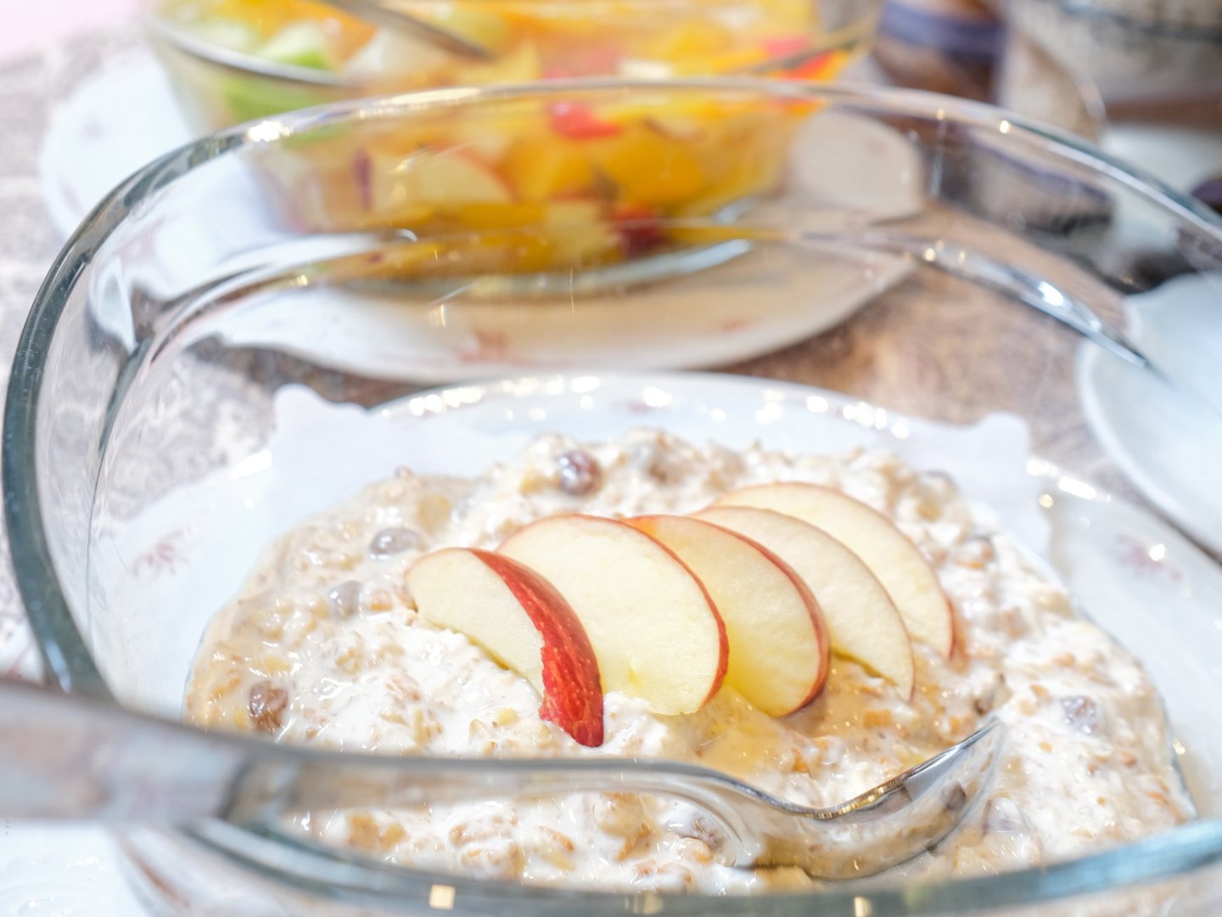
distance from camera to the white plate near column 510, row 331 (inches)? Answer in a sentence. The white plate near column 510, row 331 sits about 21.1in away.
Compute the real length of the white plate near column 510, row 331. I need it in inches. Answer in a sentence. That's around 10.1in.
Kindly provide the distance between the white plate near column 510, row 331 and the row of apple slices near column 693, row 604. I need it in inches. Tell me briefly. Close to 6.0in.
